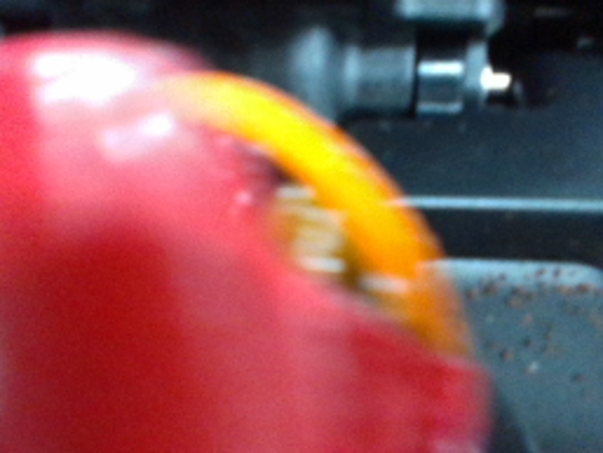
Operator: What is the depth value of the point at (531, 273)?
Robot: I'd estimate 7.5 cm.
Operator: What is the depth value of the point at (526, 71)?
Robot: I'd estimate 7.9 cm.
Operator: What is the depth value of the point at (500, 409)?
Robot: I'd estimate 6.8 cm.
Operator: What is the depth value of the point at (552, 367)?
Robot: I'd estimate 7.1 cm.
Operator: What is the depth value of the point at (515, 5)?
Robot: I'd estimate 8.8 cm.
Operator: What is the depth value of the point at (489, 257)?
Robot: I'd estimate 7.6 cm.
